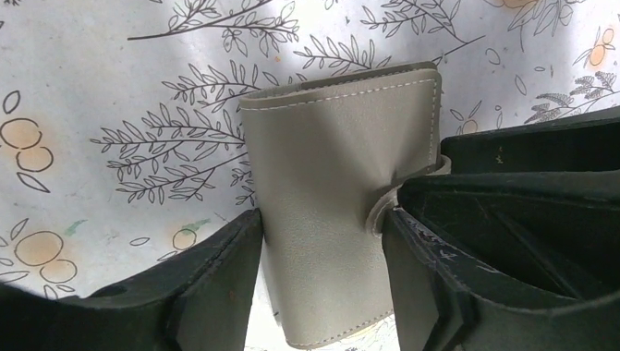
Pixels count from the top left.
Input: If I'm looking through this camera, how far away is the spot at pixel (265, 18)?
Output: ~131 mm
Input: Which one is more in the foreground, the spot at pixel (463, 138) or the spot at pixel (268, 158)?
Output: The spot at pixel (268, 158)
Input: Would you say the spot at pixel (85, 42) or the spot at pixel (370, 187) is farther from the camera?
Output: The spot at pixel (370, 187)
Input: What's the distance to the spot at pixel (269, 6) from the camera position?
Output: ~131 mm
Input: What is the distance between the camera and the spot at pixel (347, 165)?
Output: ~140 mm
